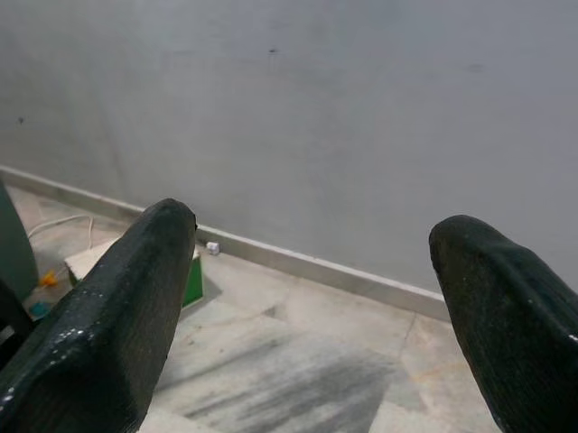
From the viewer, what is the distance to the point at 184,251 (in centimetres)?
8.9

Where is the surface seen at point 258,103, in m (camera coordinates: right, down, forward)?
(-0.076, -0.269, 0.893)

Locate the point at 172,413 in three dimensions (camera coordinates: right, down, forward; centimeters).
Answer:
(-26.8, 45.7, 83.8)

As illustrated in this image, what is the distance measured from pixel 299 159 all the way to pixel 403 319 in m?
0.547

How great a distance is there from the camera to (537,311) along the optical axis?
0.061 metres

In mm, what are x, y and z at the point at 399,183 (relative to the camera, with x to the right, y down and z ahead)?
(263, -73, 881)

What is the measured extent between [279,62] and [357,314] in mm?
709

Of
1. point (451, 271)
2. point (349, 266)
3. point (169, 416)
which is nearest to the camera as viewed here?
point (451, 271)

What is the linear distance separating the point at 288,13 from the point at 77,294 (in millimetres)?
858

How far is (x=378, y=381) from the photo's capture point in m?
0.912

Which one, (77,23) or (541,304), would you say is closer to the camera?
(541,304)

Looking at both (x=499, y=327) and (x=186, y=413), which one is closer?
(x=499, y=327)

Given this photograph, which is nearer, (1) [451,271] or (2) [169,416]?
(1) [451,271]

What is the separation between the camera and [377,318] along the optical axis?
1050 mm

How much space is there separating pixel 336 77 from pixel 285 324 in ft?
2.156

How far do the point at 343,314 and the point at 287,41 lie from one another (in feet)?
2.406

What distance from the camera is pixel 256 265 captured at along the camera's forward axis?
118.9 centimetres

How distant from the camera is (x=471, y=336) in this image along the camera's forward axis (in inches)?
3.15

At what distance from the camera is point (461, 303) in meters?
0.085

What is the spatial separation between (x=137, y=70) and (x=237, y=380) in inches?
32.36

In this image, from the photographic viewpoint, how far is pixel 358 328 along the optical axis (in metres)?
1.024

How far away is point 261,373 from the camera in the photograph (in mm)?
913

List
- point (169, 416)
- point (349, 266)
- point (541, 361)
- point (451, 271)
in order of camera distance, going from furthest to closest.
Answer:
point (349, 266) → point (169, 416) → point (451, 271) → point (541, 361)
